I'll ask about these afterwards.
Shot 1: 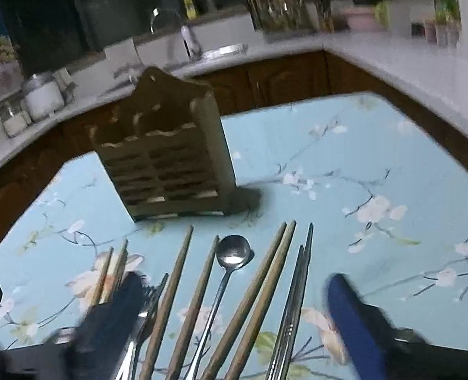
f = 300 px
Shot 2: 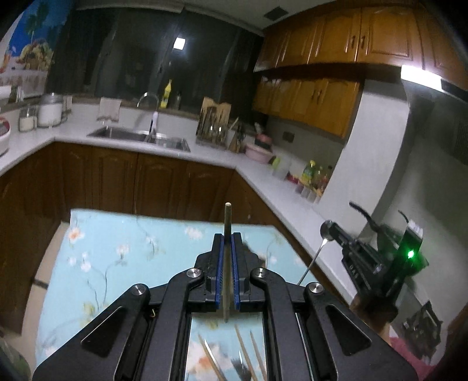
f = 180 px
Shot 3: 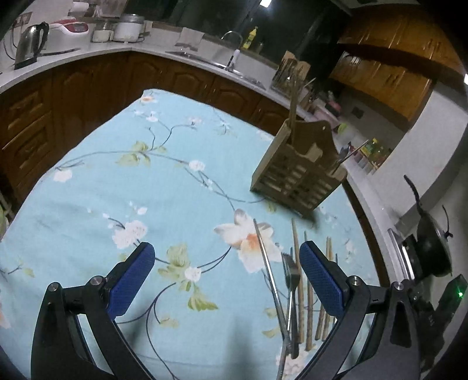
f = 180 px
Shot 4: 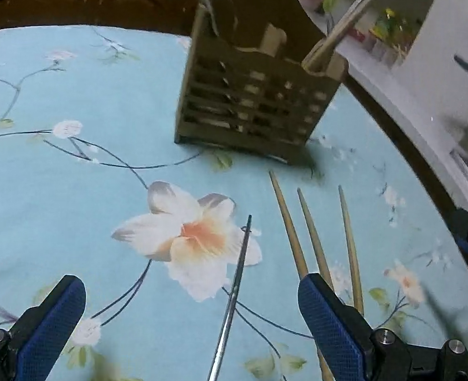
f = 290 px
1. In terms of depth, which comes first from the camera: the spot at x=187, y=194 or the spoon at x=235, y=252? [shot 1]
the spoon at x=235, y=252
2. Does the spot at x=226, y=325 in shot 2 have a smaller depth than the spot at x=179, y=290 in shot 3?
no
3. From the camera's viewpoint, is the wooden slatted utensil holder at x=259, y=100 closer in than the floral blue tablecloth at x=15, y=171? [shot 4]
no
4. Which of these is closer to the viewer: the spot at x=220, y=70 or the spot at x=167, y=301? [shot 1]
the spot at x=167, y=301
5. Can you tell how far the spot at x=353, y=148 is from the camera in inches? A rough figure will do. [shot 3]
46 in
